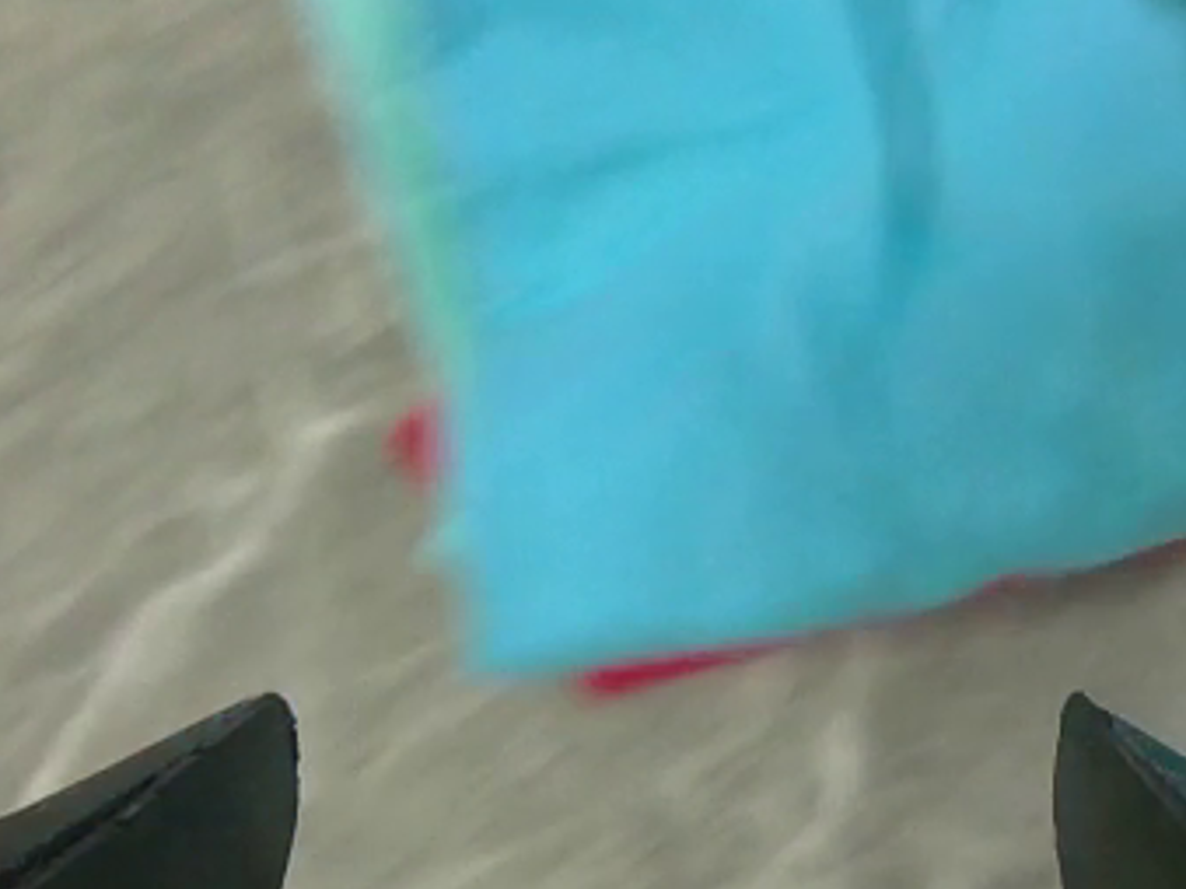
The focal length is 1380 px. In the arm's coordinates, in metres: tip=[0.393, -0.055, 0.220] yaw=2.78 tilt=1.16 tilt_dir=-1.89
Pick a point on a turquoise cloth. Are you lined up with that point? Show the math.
Turquoise cloth: at (893, 222)
Going straight down, the gripper lands at: (789, 872)
Offset right in the image ≈ 0.029 m
Offset up in the image ≈ 0.132 m
Image right, in the arm's axes = (cos(yaw), sin(yaw)) = (cos(2.78), sin(2.78)) = (-0.935, 0.354)
Image up, in the arm's axes = (-sin(yaw), cos(yaw)) = (-0.354, -0.935)
Move = offset right * image right + offset up * image up = 0.029 * (-0.935, 0.354) + 0.132 * (-0.354, -0.935) = (-0.074, -0.113) m
Goal = tip + move = (0.393, -0.055) + (-0.074, -0.113) = (0.319, -0.168) m
Length of the move = sqrt((-0.074)^2 + (-0.113)^2) = 0.135 m
Lined up (within 0.02 m)? 0.135 >= 0.02, so no
